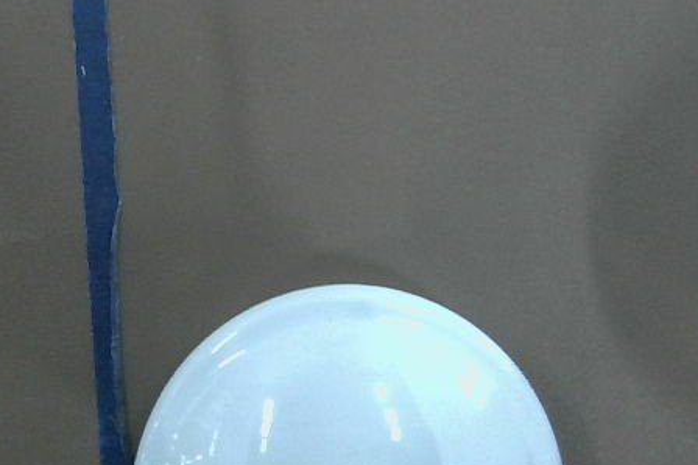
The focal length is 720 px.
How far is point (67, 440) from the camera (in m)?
0.191
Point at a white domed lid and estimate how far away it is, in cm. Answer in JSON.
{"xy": [334, 390], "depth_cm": 18.6}
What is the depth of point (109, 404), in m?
0.191
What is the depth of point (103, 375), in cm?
19.2
